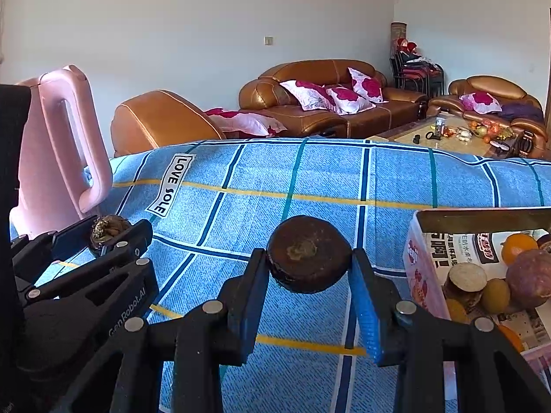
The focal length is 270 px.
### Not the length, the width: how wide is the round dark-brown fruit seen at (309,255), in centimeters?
3.5 cm.

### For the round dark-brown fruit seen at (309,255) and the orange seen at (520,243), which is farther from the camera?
The orange.

